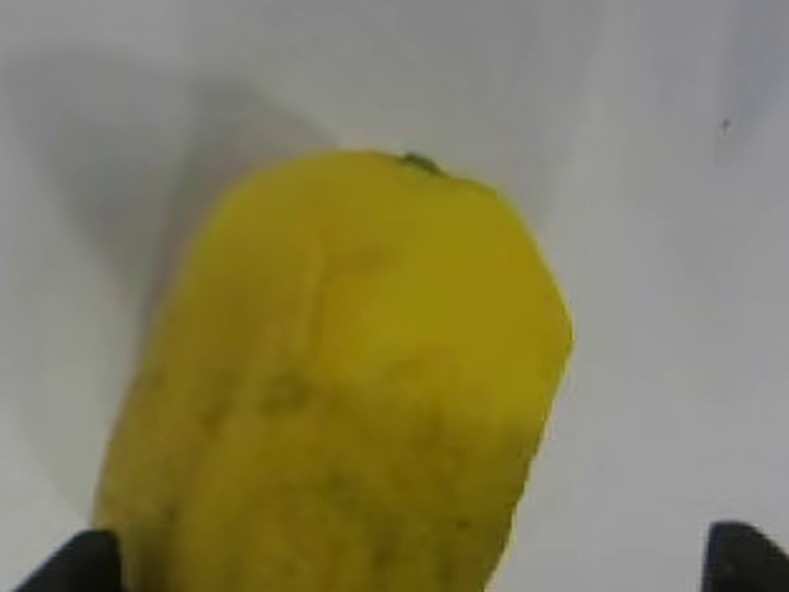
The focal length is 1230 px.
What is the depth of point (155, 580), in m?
0.123
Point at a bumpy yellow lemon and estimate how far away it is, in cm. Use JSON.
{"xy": [328, 432], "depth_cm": 11.6}
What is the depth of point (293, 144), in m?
0.148
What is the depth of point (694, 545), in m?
0.171
